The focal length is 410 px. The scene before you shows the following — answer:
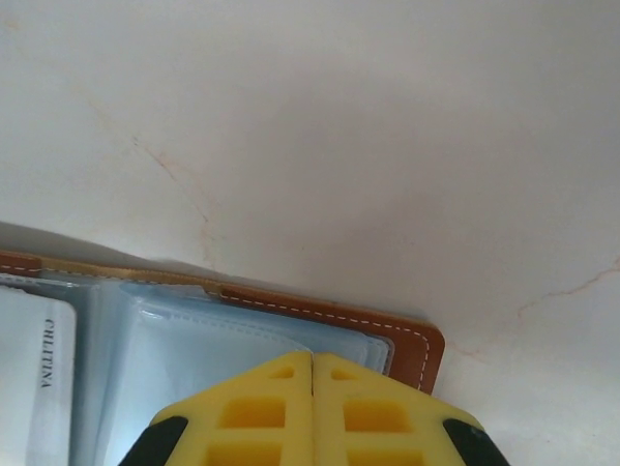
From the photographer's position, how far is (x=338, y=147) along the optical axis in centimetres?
9.9

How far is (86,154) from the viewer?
98 mm

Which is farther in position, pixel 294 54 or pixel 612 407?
pixel 612 407

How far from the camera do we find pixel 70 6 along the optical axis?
0.091 m

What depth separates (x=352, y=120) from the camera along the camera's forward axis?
0.322 feet

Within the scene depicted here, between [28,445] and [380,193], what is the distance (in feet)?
0.363

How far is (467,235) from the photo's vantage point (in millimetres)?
105

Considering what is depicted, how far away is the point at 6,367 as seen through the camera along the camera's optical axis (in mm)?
100

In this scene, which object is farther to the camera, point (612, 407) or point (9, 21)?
point (612, 407)

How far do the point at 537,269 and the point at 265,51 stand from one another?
8.9cm

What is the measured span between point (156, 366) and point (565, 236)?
0.363 ft

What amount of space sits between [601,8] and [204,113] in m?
0.097

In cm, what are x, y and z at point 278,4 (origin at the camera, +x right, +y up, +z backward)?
(-0.7, 5.3, -9.2)

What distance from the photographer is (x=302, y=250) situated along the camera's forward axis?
0.105 metres

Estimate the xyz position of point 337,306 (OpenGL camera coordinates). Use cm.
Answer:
(0.7, -1.9, -10.6)

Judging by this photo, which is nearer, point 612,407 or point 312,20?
point 312,20

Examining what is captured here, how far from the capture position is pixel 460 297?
0.108m

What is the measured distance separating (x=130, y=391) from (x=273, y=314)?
4.2cm

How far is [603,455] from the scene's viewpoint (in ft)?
0.392

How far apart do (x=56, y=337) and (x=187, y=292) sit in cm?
3.4

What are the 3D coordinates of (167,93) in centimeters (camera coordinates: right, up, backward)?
(-3.4, 3.3, -9.6)
